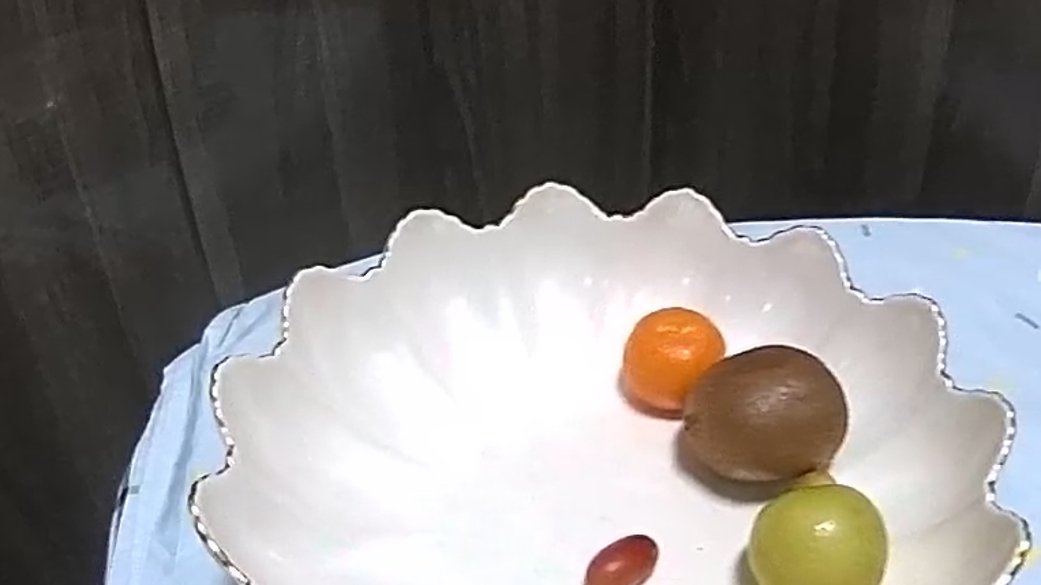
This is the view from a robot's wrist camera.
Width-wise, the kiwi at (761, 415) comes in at 6.3 centimetres.
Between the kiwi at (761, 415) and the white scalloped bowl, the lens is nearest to the kiwi.
